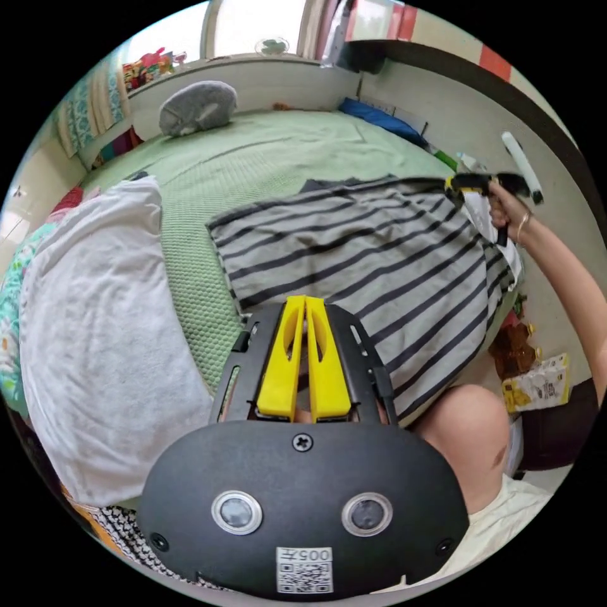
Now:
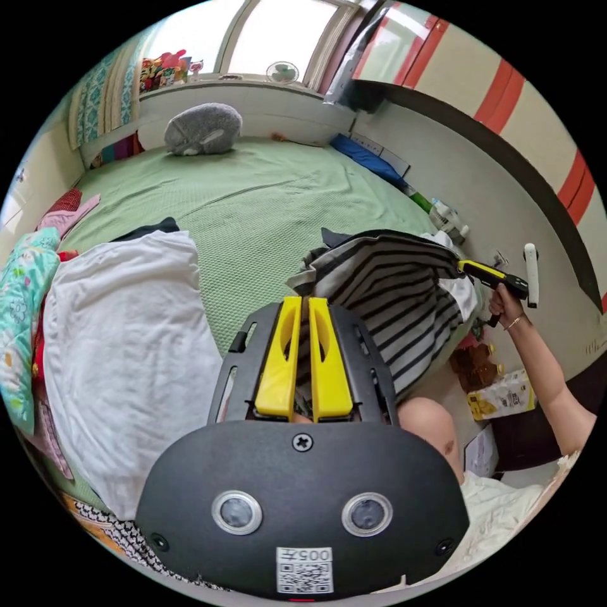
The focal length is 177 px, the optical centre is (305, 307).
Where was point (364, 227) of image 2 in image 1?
[382, 171]
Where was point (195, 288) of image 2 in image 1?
[153, 232]
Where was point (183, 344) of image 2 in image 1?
[126, 298]
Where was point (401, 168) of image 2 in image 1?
[418, 125]
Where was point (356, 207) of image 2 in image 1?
[371, 154]
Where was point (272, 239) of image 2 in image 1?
[267, 183]
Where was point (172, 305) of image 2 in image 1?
[121, 252]
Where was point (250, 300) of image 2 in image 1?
[232, 246]
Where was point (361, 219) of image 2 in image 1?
[378, 164]
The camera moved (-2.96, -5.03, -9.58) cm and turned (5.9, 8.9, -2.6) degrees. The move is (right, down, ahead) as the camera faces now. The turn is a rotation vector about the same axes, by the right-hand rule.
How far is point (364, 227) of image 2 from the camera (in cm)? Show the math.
Same point in image 1: (382, 171)
Lens distortion: too large to triangulate
Depth ≈ 50.1 cm
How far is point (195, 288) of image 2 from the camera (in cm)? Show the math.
Same point in image 1: (153, 232)
Lens distortion: too large to triangulate
Depth ≈ 21.7 cm
